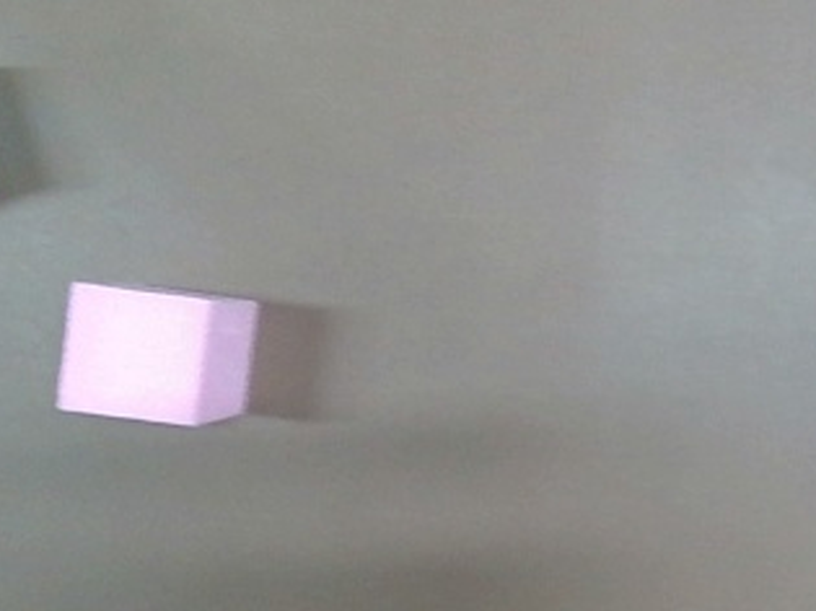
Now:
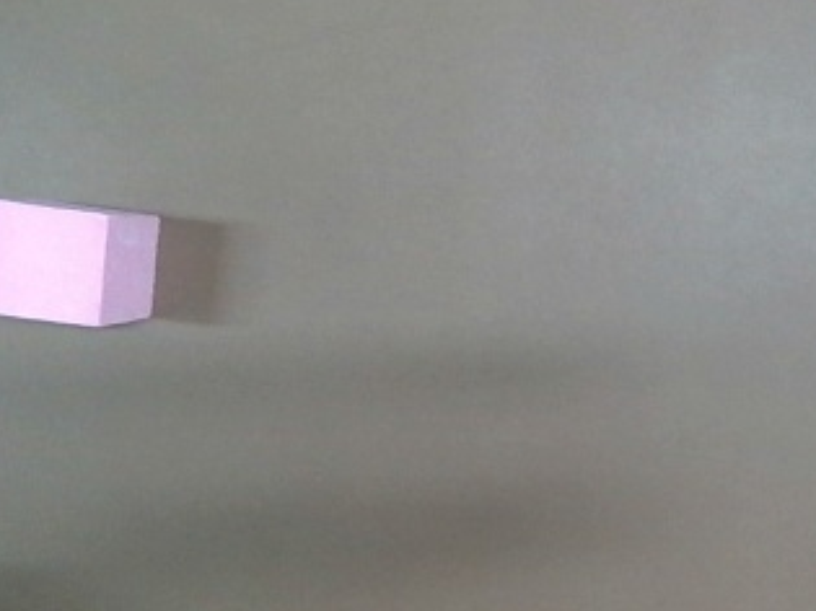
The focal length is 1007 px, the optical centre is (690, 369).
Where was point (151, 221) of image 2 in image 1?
[249, 306]
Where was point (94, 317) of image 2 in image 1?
[187, 414]
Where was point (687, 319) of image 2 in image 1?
out of view
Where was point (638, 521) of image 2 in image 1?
out of view
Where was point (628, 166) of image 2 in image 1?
[774, 245]
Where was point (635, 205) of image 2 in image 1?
[782, 287]
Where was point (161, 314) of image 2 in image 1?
[256, 409]
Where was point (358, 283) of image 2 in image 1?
[474, 374]
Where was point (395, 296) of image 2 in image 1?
[514, 388]
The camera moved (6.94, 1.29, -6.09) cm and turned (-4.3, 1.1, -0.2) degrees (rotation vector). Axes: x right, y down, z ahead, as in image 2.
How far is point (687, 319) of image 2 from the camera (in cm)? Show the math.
Same point in image 1: out of view, so can't triangulate
Depth by eye ≈ 58.7 cm
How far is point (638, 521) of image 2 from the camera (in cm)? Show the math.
Same point in image 1: out of view, so can't triangulate
Depth by eye ≈ 60.1 cm
